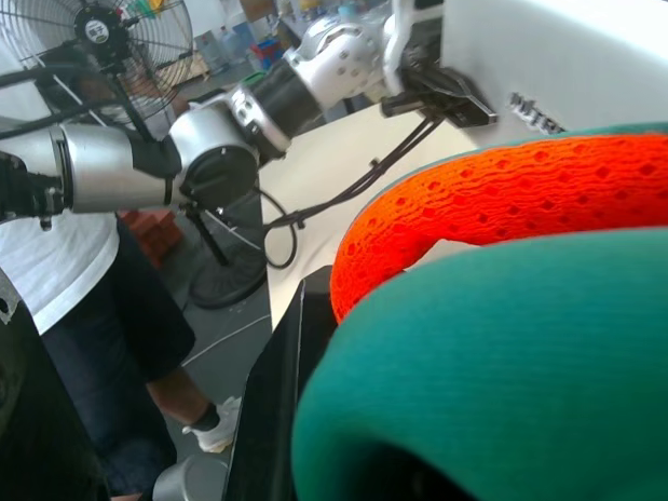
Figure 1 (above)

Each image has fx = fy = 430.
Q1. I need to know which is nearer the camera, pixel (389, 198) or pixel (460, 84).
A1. Pixel (389, 198), it seems.

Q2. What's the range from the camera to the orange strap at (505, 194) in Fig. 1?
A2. Depth: 5.6cm.

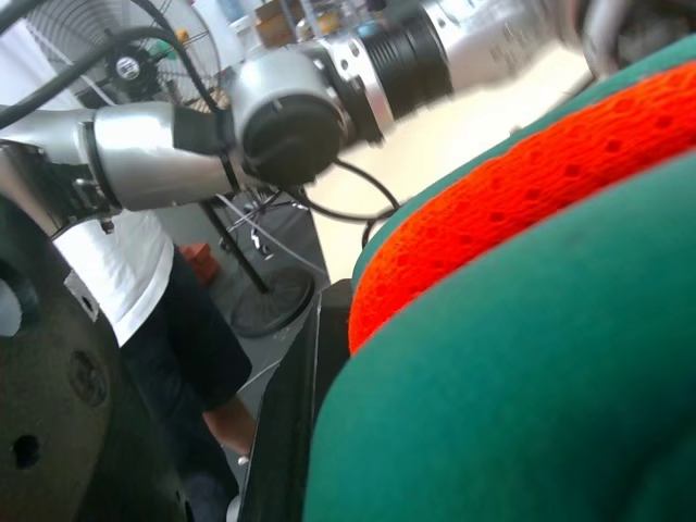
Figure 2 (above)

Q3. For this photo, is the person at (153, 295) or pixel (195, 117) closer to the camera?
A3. Pixel (195, 117) is closest.

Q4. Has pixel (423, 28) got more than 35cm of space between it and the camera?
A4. No.

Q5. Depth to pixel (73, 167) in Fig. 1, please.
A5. Approximately 27.7cm.

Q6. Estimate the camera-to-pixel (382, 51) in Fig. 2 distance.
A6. 24.5cm.

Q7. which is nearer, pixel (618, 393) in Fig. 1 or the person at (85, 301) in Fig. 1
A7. Pixel (618, 393) in Fig. 1 is in front.

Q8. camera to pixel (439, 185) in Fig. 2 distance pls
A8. 6.7cm.

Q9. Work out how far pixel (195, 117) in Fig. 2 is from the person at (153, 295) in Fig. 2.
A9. Approximately 49.5cm.

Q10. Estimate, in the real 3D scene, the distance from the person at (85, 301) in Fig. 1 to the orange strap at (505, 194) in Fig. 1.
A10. That's roughly 72.8cm.

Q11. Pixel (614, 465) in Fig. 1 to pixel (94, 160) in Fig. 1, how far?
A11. Approximately 31.8cm.

